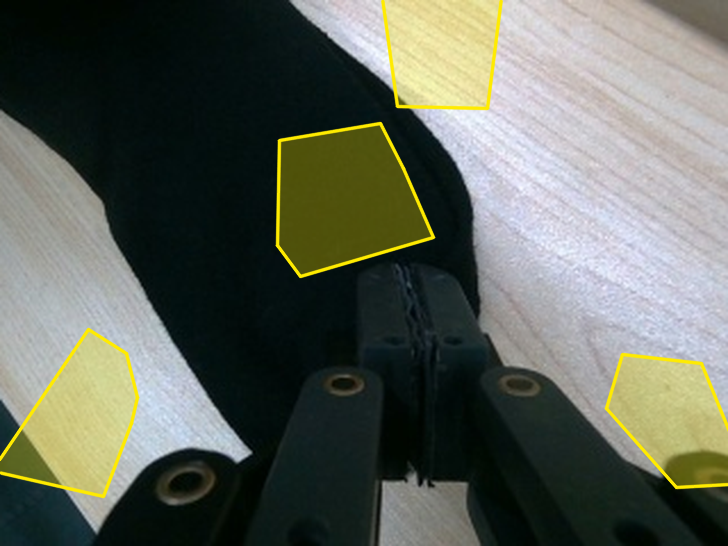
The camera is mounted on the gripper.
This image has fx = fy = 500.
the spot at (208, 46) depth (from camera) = 13.8 centimeters.
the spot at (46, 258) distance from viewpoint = 15.2 centimeters.
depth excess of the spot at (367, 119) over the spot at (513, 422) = 5.5 centimeters.
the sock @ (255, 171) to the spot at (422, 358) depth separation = 5.0 centimeters.
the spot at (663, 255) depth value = 11.0 centimeters.
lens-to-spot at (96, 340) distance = 14.5 centimeters.
